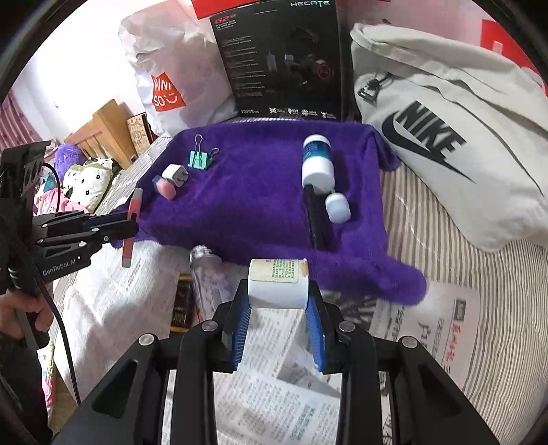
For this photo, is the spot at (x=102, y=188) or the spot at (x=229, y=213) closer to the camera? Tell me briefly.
I'd say the spot at (x=229, y=213).
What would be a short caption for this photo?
Gripper over a cluttered tabletop
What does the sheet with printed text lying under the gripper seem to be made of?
It seems to be made of paper, like a newspaper page.
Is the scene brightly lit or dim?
The scene is brightly lit, with the upper left corner especially bright.
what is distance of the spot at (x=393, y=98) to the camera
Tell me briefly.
Approximately 200 mm.
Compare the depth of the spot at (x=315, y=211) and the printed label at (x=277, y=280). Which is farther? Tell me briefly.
Farther: the spot at (x=315, y=211)
